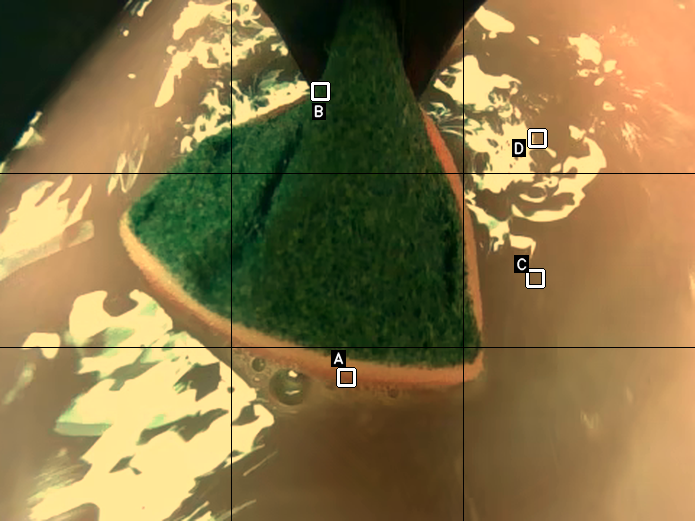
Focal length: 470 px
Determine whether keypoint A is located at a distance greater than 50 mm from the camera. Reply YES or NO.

YES

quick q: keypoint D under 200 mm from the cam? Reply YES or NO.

YES

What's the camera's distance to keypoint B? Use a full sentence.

Keypoint B appears at a camera distance of 79 mm.

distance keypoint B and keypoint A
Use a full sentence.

The segment joining keypoint B and keypoint A has a length of 48 mm.

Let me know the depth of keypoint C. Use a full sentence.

The range from the camera to keypoint C is 89 mm.

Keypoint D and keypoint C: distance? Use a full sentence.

The actual distance between keypoint D and keypoint C is close to 33 mm.

